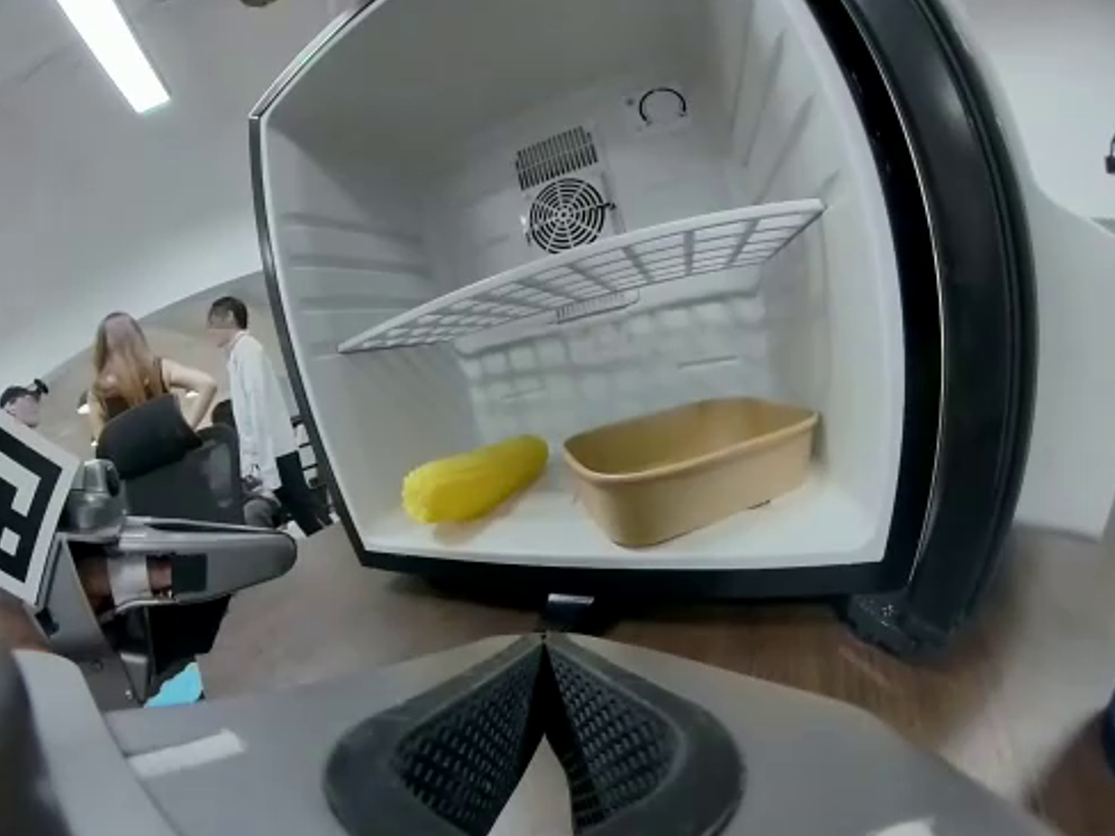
What's farther from the viewpoint: the tan tray or the yellow corn cob? Tell me briefly.
Answer: The yellow corn cob is the farther one.
Can I get the width of the yellow corn cob, in mm? Tell me briefly.
Answer: Maybe 51 mm.
